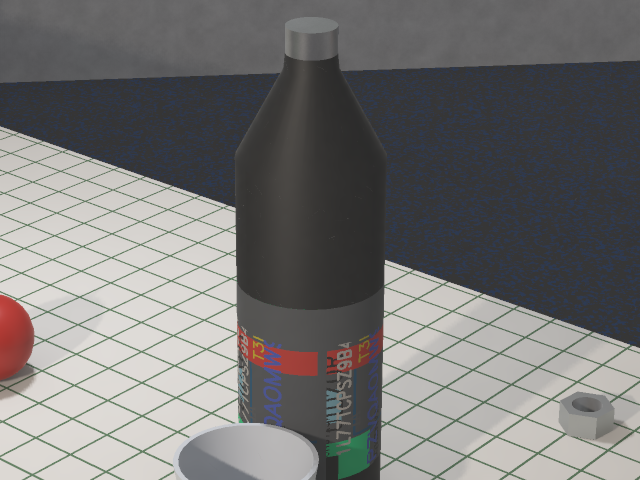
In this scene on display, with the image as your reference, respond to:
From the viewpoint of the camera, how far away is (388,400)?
128.9cm

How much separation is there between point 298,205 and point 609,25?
3847 mm

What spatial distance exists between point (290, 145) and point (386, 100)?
11.546 ft

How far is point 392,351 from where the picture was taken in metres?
1.35

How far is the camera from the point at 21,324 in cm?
129.1

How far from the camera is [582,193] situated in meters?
4.02

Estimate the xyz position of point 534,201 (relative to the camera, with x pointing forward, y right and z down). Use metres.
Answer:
(3.976, 0.457, -0.082)

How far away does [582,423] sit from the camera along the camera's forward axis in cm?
123.9

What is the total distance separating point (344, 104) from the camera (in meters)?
1.05

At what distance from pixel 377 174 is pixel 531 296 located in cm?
253.0

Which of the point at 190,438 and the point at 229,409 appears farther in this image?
the point at 229,409

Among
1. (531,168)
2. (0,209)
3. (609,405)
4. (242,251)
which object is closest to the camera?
(242,251)

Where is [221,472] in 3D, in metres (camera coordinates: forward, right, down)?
(1.106, -0.058, 0.138)

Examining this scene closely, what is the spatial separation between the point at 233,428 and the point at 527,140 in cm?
326.2

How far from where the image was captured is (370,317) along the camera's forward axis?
1.09m

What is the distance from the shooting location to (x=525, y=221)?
3.88 meters

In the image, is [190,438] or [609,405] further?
[609,405]
